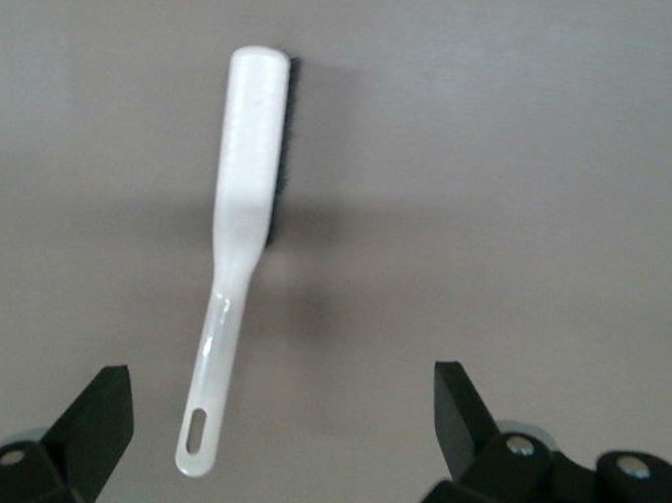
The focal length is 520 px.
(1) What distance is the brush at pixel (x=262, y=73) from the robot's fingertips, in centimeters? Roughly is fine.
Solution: Approximately 22cm.
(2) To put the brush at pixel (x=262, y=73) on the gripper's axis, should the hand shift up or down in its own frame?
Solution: Up.
